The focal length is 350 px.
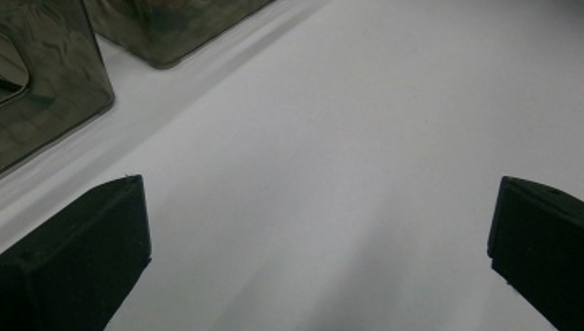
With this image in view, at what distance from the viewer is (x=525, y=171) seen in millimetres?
191

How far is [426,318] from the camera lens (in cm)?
13.6

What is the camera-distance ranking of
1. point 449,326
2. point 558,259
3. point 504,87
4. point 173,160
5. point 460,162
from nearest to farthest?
point 558,259, point 449,326, point 173,160, point 460,162, point 504,87

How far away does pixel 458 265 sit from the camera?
0.152m

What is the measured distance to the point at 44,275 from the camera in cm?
5.5

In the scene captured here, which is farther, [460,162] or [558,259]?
[460,162]

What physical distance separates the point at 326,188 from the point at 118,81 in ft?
0.444

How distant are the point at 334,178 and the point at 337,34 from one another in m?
0.131

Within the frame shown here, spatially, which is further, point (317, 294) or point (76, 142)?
point (76, 142)

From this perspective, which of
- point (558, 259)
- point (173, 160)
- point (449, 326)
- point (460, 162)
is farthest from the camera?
point (460, 162)

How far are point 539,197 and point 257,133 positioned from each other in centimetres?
13.7

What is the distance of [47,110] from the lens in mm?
157

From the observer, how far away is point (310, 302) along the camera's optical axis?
5.33 inches

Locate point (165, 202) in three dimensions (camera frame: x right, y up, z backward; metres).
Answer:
(-0.057, -0.017, -0.155)

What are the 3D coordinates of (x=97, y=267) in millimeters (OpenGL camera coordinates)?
(-38, -20, -67)

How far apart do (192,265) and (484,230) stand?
0.133 metres

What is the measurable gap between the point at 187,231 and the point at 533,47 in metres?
0.289

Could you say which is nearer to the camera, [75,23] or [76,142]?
[75,23]

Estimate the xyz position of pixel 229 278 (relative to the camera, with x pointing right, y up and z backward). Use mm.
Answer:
(-25, -44, -137)

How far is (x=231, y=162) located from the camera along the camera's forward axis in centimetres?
17.4

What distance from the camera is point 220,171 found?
16.9cm

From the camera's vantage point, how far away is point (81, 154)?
0.167 meters

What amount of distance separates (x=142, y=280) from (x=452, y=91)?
0.209 metres
